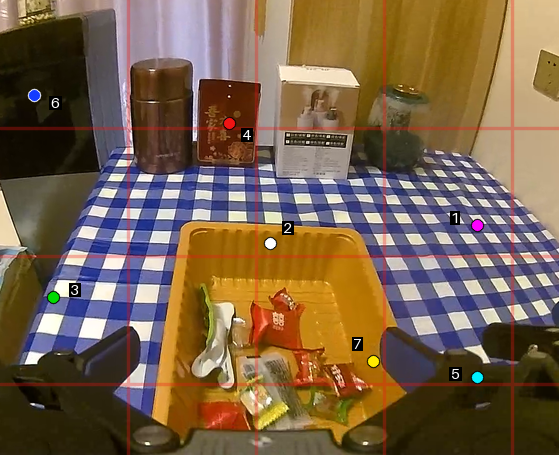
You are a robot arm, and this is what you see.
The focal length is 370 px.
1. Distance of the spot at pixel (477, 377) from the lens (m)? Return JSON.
{"value_m": 0.080}
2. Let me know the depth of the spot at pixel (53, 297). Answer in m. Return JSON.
{"value_m": 0.383}
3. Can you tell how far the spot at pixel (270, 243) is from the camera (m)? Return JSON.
{"value_m": 0.443}
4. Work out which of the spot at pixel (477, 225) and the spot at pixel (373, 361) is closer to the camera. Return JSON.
{"value": "spot at pixel (373, 361)"}
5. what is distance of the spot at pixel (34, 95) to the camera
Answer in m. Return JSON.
{"value_m": 0.667}
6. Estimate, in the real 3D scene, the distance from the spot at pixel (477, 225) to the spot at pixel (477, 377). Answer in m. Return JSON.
{"value_m": 0.617}
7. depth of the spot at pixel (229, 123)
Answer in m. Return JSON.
{"value_m": 0.635}
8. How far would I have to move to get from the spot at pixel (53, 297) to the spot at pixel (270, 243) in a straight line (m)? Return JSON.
{"value_m": 0.281}
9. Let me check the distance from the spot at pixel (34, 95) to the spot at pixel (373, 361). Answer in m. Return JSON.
{"value_m": 0.852}
